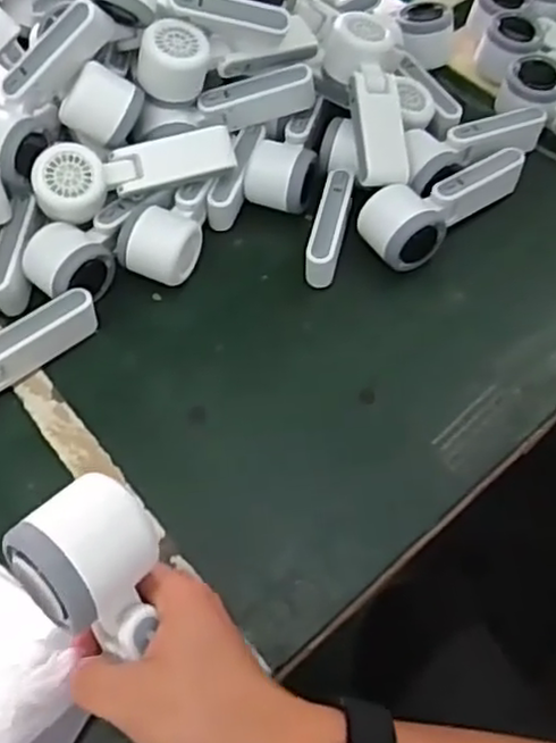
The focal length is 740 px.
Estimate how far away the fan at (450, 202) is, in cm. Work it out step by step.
Opposite edges: (381, 260), (519, 150)
Real size ~ 15.6 cm
Size in the image = sqrt((519 - 381)**2 + (260 - 150)**2) = 176 px
Distance = focal length * real size / size in the image = 740 * 15.6 / 176 = 65.6 cm
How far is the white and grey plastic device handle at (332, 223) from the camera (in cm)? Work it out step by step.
Opposite edges: (344, 169), (314, 289)
Real size ~ 10.4 cm
Size in the image = sqrt((344 - 314)**2 + (289 - 169)**2) = 124 px
Distance = focal length * real size / size in the image = 740 * 10.4 / 124 = 62.1 cm
